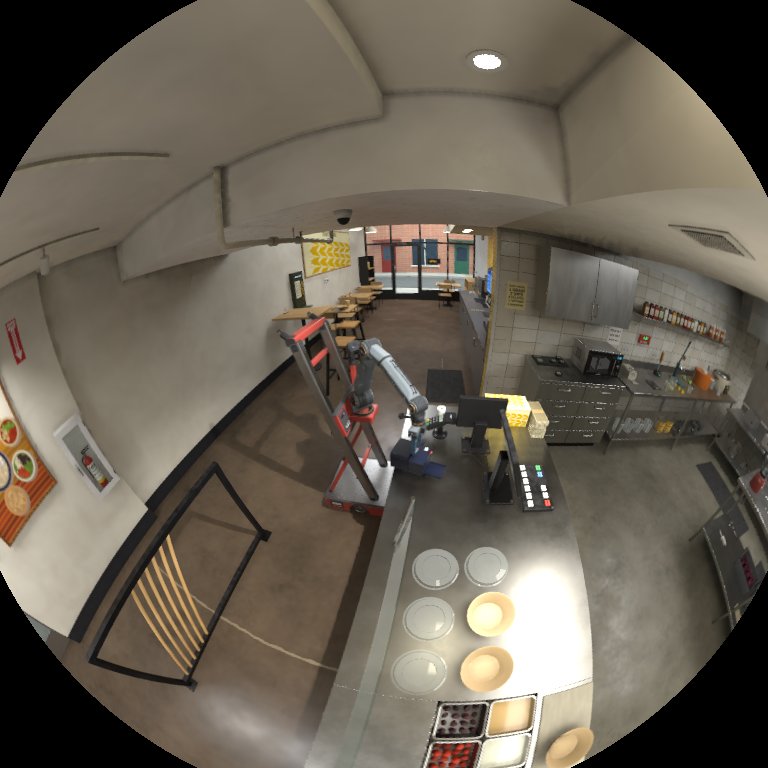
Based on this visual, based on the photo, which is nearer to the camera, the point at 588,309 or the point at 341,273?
the point at 588,309

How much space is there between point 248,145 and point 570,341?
3.266 meters

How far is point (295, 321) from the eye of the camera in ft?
15.726

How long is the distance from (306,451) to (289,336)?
5.739 ft

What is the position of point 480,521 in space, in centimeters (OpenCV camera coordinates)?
(46.0, 65.5, 104.7)

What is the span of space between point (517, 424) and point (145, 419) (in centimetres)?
339.2

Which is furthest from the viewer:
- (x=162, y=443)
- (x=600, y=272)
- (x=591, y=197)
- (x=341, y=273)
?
(x=341, y=273)

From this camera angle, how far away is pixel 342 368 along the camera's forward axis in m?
1.812

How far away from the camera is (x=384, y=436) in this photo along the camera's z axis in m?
2.912

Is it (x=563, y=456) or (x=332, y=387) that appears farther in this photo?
(x=332, y=387)

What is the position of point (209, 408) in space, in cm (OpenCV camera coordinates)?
(-225.8, 31.7, 279.2)

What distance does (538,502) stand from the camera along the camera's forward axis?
41.31 inches

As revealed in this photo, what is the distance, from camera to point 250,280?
3.334 metres

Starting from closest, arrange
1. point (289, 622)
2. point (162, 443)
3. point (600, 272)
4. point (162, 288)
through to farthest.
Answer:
point (289, 622) → point (600, 272) → point (162, 288) → point (162, 443)

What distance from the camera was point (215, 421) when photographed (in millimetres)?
2901

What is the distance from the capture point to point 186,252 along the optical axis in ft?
4.676

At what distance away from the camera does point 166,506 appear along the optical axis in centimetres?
186.8

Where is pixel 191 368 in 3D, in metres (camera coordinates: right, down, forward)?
(-2.293, -0.185, 2.467)

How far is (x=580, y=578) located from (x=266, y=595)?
1.993 metres

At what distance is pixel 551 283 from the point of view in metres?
1.846

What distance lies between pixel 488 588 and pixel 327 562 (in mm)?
1338

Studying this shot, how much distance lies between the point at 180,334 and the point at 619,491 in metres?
5.130

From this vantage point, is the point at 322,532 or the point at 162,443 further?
the point at 162,443
